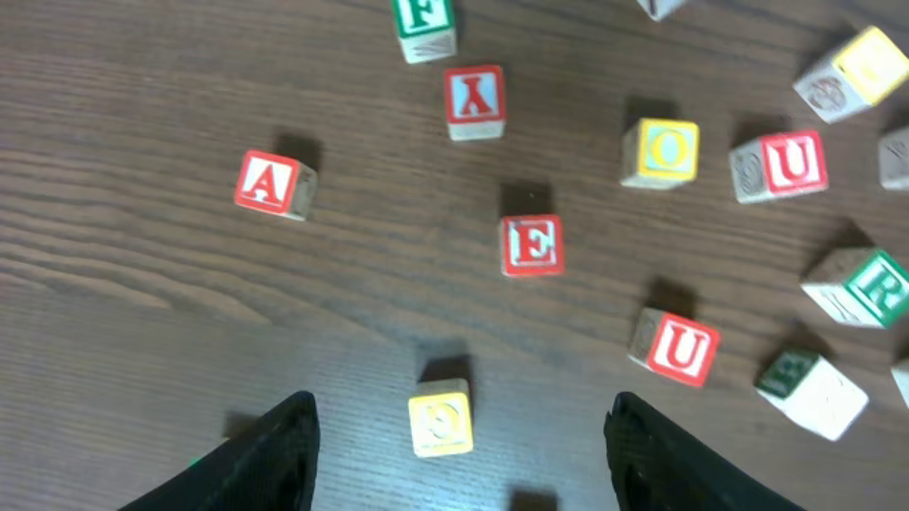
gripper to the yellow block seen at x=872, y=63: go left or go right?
right
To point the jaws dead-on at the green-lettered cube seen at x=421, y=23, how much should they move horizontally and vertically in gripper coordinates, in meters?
0.019 m to the left, 0.076 m up
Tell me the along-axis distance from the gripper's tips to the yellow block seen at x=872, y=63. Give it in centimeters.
approx. 17.7 cm
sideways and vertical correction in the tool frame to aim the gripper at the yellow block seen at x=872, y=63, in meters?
0.207 m to the right, 0.058 m up
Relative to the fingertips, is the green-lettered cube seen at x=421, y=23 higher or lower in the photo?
higher
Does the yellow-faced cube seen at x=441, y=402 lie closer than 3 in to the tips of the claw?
no
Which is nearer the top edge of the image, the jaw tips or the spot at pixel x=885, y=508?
the jaw tips
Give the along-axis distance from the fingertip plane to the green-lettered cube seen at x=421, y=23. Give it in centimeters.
approx. 20.1 cm
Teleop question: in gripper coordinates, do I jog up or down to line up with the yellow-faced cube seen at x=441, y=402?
down
